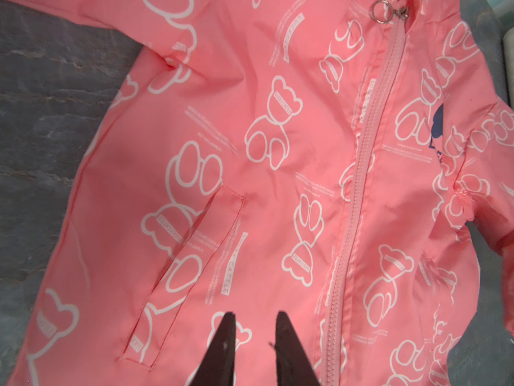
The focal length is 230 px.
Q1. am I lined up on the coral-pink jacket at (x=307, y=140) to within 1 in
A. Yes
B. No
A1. B

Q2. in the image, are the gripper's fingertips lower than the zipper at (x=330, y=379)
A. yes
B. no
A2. B

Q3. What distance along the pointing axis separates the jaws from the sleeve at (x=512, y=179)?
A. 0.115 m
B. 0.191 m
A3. B

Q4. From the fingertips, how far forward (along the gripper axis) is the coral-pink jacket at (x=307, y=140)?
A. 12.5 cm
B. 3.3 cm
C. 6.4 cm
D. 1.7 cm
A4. A

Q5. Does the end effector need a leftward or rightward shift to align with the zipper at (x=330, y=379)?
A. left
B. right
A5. B

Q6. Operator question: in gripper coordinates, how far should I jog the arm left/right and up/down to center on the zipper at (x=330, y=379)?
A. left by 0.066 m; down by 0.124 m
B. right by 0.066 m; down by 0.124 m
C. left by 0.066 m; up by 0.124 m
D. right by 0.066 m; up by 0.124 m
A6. B

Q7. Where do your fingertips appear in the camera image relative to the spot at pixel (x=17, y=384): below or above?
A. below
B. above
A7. B

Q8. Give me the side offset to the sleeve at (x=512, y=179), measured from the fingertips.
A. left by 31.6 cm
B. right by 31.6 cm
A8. B

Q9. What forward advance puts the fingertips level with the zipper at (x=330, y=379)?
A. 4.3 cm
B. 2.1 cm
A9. A

